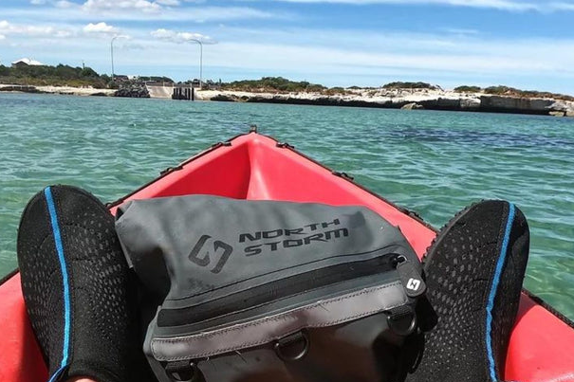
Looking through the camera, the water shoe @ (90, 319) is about 53.1 centimetres away.
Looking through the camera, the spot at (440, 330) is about 53.8 centimetres away.
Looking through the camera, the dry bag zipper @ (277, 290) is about 49.4 centimetres away.
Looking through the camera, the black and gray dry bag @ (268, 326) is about 48.5 centimetres away.
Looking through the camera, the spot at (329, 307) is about 49.1 centimetres away.
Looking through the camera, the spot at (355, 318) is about 49.3 centimetres away.
